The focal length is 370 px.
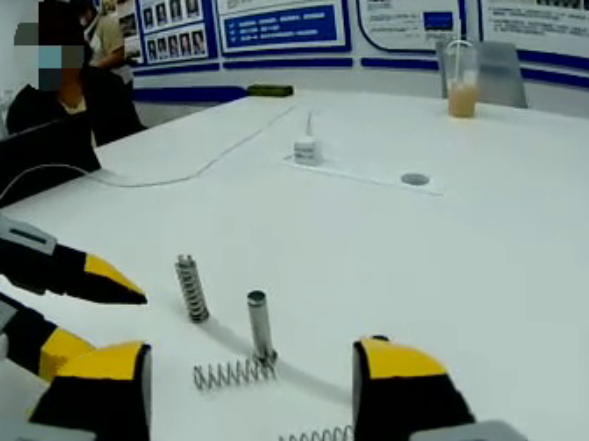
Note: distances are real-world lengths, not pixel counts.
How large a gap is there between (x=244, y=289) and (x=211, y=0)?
3.005 m

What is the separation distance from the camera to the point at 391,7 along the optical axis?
188.8 centimetres

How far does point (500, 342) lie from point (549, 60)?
2020mm

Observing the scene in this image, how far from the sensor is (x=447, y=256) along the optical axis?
1.084 feet

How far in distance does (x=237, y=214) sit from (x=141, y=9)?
3728 millimetres

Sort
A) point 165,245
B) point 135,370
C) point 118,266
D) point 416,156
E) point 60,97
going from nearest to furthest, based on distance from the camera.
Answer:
point 135,370, point 118,266, point 165,245, point 416,156, point 60,97

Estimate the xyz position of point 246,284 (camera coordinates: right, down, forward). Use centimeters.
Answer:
(-4.2, 5.7, 32.1)

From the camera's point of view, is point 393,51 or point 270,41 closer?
point 393,51

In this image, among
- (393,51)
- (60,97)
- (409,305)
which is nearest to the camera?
(409,305)

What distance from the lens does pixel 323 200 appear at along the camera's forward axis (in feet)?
1.489

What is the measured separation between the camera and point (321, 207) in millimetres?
440

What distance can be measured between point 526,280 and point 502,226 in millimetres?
97

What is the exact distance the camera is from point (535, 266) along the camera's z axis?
29.4 cm

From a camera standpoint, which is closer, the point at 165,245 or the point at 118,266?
the point at 118,266

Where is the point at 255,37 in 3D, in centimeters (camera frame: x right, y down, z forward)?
(-28.2, -139.3, 255.1)

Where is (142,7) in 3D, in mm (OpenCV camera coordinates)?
(-1523, -2156, 3065)

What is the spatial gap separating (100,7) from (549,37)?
4589mm

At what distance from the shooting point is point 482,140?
0.613 meters

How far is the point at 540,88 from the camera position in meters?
1.627

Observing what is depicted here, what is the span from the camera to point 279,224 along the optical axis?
41.1 cm

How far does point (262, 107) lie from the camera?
0.979m

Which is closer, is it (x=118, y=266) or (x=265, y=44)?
(x=118, y=266)

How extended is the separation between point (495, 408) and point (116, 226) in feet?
1.439
